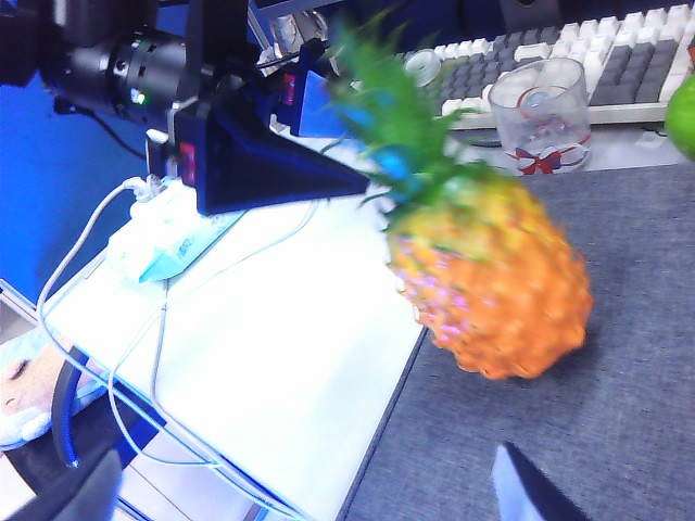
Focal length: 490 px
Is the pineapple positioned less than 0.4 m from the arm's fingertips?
Yes.
